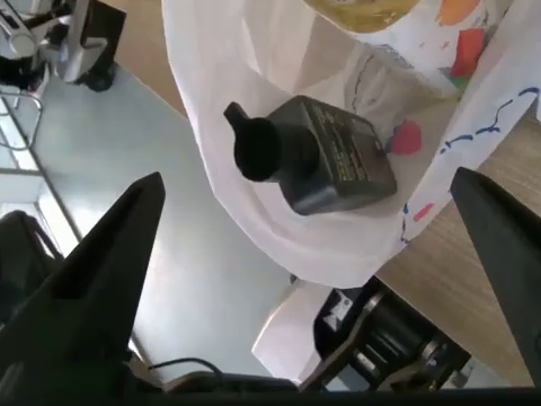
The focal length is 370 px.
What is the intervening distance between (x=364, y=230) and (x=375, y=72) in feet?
0.43

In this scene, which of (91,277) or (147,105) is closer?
(91,277)

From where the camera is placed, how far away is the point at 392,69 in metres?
0.27

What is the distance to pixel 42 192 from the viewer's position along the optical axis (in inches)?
101.73

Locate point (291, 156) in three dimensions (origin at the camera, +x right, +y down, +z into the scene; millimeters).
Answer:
(10, -22, 175)

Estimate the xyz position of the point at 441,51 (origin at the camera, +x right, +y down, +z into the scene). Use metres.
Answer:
(0.085, -0.076, 0.181)

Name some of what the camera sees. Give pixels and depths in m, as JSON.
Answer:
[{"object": "dark bottle", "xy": [329, 158], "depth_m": 0.195}, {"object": "bag", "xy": [210, 91], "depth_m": 0.188}]

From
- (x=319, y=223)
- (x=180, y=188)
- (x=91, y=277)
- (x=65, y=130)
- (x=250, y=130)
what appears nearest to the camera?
(x=91, y=277)

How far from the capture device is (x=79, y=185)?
2.30 m

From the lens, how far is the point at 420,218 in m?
0.20

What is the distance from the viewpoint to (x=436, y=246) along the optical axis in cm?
24.6

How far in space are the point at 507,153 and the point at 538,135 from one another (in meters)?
0.02

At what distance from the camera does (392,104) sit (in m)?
0.27

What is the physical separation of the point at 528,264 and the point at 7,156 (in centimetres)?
327.0

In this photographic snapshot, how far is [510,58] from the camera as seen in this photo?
0.17m

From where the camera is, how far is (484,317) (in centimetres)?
22.7

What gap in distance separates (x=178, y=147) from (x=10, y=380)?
1.77 m

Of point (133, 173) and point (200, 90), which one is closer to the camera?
point (200, 90)
